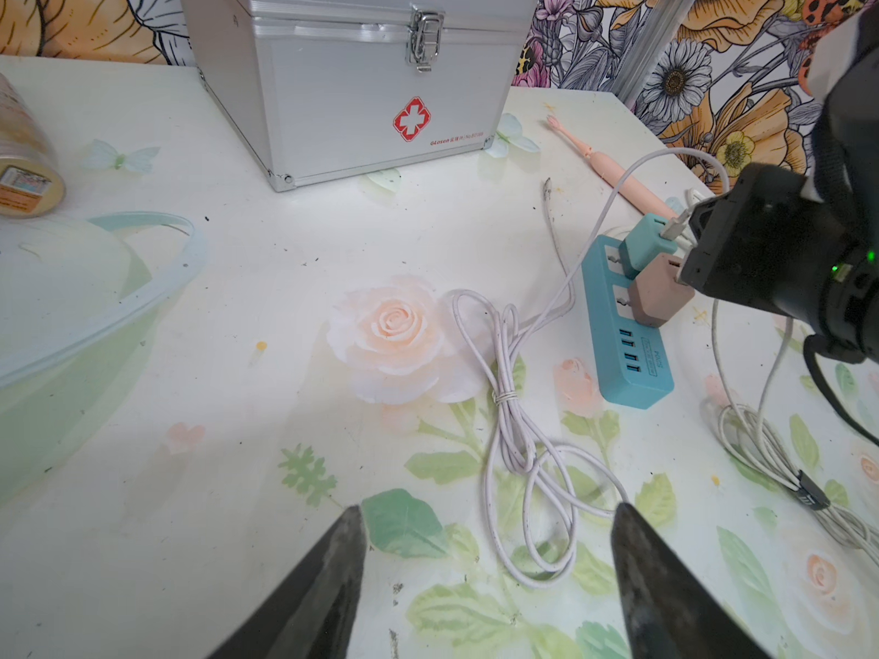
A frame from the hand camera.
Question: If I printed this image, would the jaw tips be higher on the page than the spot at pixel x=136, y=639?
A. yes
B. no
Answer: A

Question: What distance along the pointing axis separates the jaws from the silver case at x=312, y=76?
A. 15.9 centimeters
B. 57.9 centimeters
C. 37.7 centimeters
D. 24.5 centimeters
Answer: D

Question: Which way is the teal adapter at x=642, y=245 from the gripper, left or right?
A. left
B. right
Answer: B

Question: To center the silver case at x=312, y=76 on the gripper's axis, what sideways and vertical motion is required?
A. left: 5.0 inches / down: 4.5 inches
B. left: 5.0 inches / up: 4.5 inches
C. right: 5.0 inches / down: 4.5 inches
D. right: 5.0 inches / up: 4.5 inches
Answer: B

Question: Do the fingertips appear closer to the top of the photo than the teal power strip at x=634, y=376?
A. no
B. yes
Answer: A

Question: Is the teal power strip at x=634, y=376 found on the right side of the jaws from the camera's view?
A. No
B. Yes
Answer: B

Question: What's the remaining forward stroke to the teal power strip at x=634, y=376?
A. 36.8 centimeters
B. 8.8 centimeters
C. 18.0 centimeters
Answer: C

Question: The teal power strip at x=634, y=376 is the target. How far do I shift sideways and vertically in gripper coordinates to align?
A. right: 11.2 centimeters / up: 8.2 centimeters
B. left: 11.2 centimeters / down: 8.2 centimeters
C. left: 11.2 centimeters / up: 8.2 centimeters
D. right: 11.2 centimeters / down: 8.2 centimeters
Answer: D

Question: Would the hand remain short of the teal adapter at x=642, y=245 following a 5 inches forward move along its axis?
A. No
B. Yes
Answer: B

